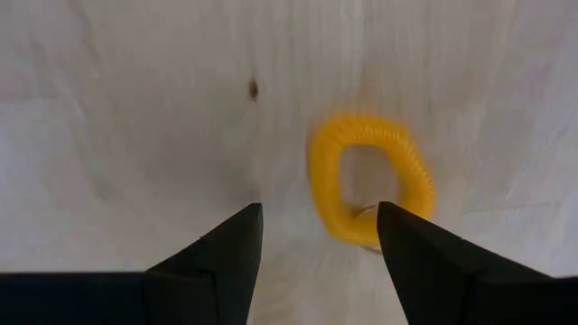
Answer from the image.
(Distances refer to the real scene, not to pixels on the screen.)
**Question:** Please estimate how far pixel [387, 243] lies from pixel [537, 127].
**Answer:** 7.4 centimetres.

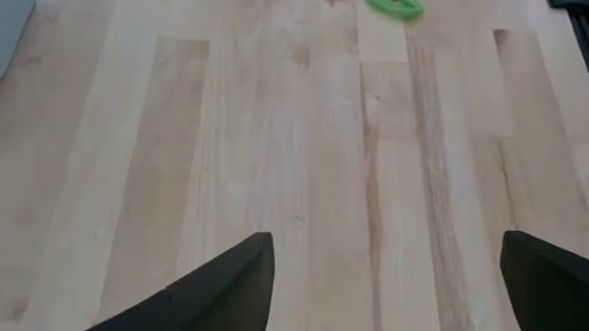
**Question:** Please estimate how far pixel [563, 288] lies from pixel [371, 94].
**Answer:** 32.9 centimetres.

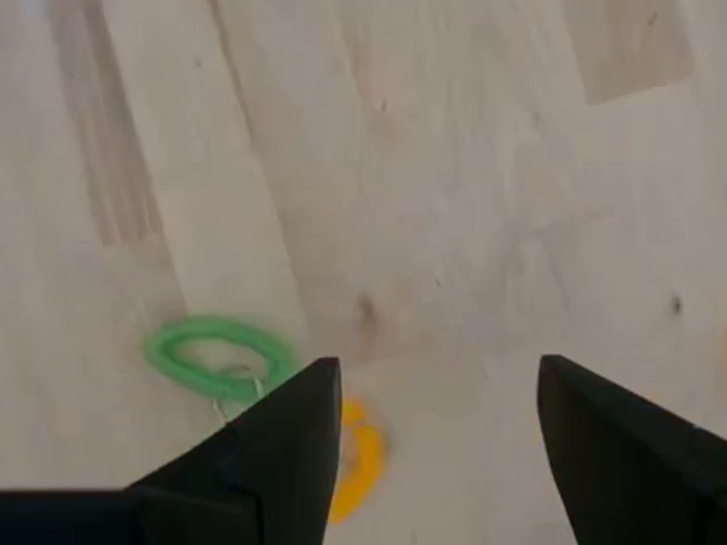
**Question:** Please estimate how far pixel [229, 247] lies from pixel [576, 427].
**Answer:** 18.0 centimetres.

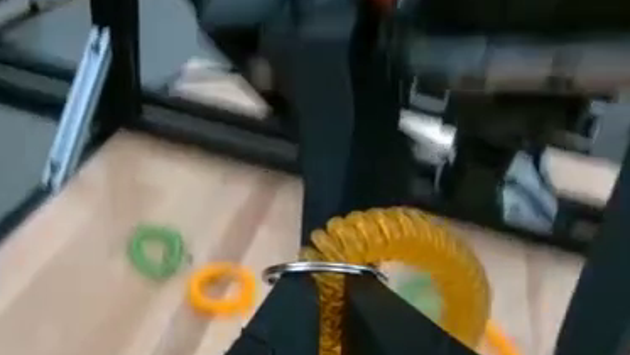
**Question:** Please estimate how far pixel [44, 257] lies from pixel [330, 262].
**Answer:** 37.9 centimetres.

